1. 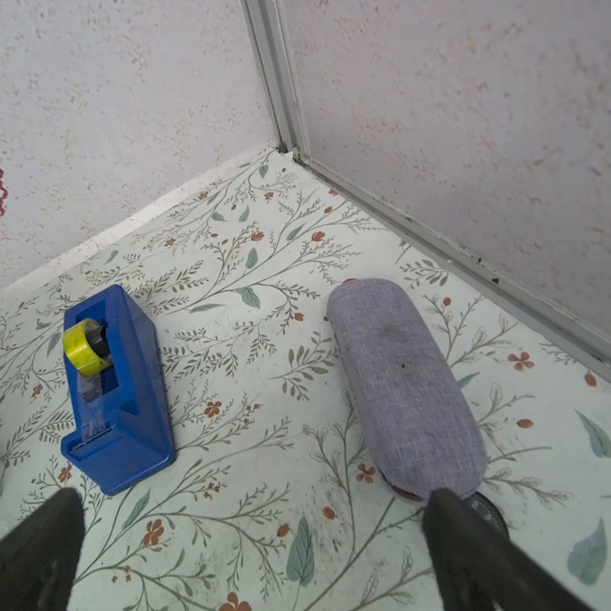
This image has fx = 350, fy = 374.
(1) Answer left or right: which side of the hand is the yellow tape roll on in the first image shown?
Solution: left
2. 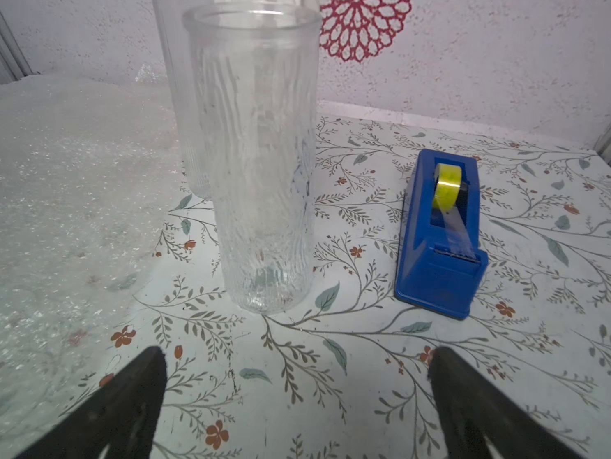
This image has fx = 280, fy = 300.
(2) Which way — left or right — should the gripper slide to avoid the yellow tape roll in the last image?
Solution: left
